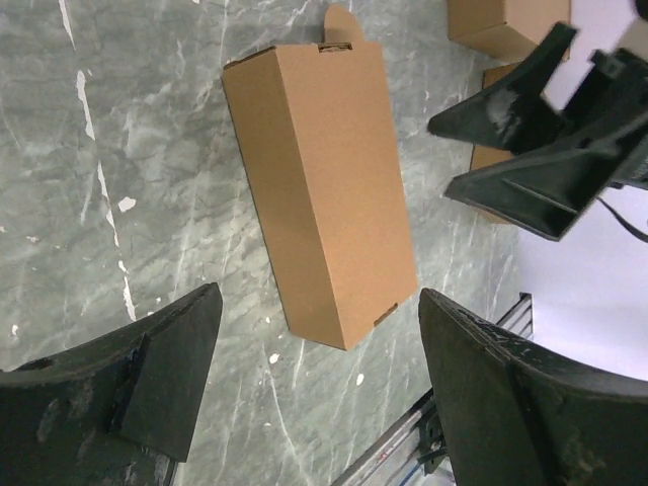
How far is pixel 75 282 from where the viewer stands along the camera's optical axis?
18.5 cm

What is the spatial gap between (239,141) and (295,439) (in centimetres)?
21.9

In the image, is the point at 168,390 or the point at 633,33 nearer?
the point at 168,390

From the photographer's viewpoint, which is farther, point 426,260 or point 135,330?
point 426,260

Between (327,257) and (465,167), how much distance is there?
0.316m

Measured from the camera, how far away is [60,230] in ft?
0.588

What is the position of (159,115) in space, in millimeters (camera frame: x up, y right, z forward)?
(69, -87, 209)

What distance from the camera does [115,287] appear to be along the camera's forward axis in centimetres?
19.8

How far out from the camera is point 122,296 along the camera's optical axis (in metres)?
0.201

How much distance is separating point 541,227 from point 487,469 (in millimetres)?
225

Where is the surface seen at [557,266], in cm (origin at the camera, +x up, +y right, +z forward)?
(-3.6, 39.7, 66.5)

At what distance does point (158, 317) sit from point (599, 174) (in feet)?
0.870

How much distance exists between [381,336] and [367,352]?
24 millimetres

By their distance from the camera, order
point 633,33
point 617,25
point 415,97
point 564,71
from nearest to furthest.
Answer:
point 633,33
point 415,97
point 617,25
point 564,71

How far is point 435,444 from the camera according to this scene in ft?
1.433

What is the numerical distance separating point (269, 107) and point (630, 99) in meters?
0.204

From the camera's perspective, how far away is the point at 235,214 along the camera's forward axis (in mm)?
247

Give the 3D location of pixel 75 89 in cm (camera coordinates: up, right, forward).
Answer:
(7.2, -11.4, 18.0)

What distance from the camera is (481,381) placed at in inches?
3.58

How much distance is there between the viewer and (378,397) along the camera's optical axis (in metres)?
0.373

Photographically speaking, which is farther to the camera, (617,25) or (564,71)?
(564,71)

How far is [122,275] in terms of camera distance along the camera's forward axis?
20.0 centimetres

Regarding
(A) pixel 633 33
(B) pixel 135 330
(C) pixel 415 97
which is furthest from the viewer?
(C) pixel 415 97
